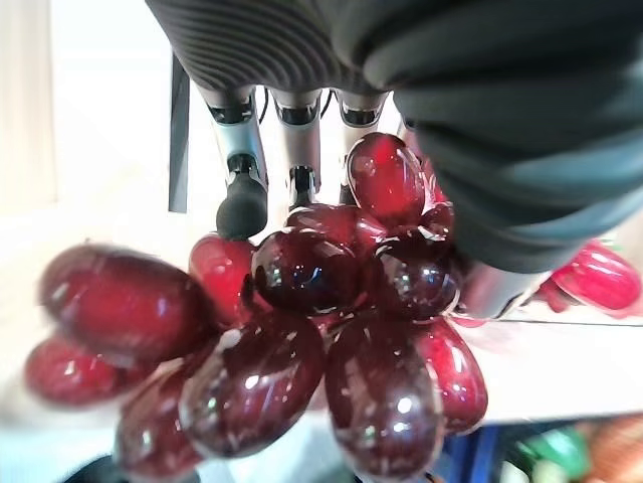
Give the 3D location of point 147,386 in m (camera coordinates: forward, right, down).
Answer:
(0.088, -0.050, 0.035)

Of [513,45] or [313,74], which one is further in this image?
[313,74]

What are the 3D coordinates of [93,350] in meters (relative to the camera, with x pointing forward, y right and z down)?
(0.086, -0.063, 0.024)

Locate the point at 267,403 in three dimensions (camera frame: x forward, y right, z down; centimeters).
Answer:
(7.0, -1.3, 3.1)

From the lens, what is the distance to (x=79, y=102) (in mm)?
165

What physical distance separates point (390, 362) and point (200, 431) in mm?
45

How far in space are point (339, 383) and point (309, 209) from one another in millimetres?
54

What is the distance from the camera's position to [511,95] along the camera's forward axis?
0.148 feet

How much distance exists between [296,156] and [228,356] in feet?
0.286

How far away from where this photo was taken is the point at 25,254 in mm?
137

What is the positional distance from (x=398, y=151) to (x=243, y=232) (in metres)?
0.057

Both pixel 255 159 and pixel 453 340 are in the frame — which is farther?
pixel 255 159

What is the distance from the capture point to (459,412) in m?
0.087

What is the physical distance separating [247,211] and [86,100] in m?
0.139

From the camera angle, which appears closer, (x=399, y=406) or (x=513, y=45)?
(x=513, y=45)

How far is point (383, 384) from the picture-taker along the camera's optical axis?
0.239 feet

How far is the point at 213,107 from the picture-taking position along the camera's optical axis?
94 millimetres

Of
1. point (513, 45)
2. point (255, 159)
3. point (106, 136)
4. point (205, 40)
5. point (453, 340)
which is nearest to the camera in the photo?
point (513, 45)

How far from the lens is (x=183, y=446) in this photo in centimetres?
8.0

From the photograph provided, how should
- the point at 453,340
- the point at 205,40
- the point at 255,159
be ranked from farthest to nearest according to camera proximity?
1. the point at 255,159
2. the point at 453,340
3. the point at 205,40

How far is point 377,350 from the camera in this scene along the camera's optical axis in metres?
0.079

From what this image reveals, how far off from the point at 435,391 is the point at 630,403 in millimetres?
160

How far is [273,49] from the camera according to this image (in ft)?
0.213
